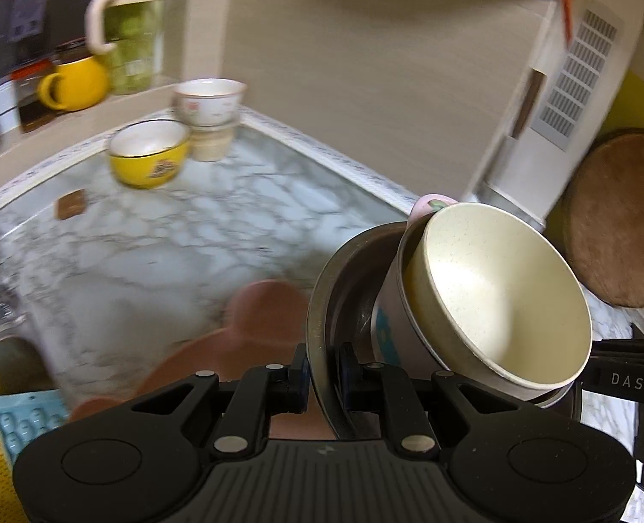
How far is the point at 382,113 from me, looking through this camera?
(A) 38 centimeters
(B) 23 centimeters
(A) 38 centimeters
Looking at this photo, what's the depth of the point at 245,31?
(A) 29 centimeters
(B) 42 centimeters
(B) 42 centimeters
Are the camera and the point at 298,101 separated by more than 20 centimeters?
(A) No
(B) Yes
(B) Yes
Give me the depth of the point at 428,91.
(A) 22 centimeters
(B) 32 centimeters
(B) 32 centimeters
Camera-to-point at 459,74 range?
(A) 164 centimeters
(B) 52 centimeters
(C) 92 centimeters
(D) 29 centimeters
(D) 29 centimeters
